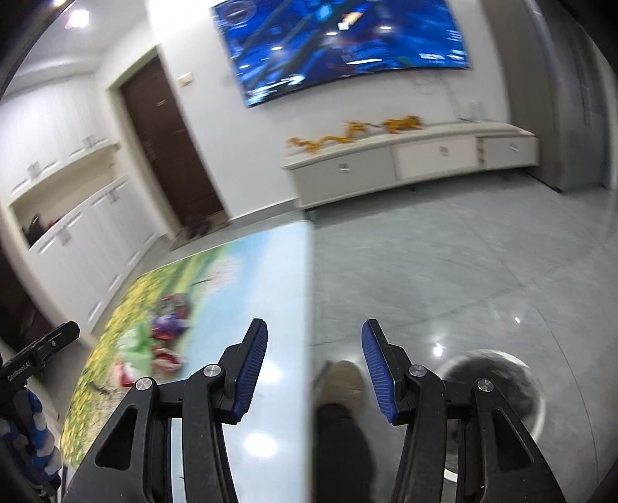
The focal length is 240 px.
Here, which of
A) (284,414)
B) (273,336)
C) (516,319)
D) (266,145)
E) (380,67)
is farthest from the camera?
(266,145)

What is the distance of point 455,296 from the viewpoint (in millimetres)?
740

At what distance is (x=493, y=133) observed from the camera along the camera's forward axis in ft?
3.37

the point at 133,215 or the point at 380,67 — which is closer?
the point at 380,67

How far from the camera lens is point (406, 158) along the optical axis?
1.21m

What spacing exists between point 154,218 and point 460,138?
288.1 cm

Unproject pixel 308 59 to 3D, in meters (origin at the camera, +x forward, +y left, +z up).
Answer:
(1.019, 0.037, 1.193)

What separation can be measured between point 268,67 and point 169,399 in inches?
61.99

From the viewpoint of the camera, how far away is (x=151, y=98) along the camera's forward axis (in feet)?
5.14

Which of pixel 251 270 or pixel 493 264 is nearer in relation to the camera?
pixel 251 270

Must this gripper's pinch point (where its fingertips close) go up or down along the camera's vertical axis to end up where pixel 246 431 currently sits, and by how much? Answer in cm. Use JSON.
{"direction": "down", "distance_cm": 12.9}

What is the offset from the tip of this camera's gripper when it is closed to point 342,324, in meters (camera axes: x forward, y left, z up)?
(0.685, -0.097, -0.178)

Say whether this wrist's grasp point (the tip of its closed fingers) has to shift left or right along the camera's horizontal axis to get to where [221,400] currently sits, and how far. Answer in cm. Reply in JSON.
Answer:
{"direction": "left", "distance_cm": 3.2}

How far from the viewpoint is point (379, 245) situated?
1.10m

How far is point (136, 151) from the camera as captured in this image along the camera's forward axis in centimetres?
179.9

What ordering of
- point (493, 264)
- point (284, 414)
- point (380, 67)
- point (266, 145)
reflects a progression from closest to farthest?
1. point (284, 414)
2. point (493, 264)
3. point (380, 67)
4. point (266, 145)

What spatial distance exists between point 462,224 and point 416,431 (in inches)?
48.80

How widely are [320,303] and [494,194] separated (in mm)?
1284

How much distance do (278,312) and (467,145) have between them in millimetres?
1491

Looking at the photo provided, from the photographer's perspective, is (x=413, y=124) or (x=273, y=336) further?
(x=413, y=124)

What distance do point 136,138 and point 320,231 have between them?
2.33 metres

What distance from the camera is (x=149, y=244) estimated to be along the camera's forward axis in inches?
83.44

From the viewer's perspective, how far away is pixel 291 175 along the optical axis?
127.4 centimetres

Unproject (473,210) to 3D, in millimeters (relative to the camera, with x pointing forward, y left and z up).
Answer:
(1085, -879, 290)

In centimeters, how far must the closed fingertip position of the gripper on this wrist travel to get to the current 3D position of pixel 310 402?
12.0

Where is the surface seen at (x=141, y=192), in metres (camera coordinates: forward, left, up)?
(1.984, 1.860, 0.763)

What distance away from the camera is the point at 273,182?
63.17 inches
